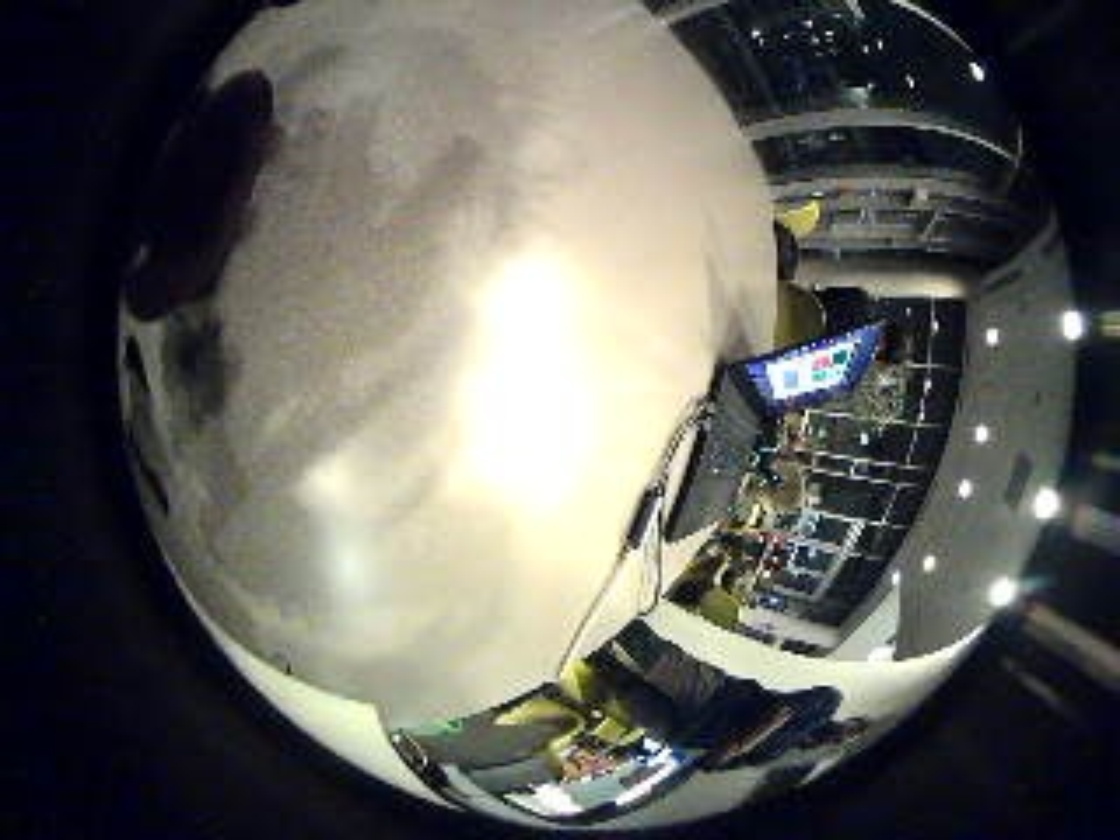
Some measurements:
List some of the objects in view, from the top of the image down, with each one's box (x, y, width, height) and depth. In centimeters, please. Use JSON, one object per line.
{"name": "yellow chair", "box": [774, 200, 48, 38], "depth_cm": 144.5}
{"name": "black cable", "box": [637, 396, 77, 220], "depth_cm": 31.1}

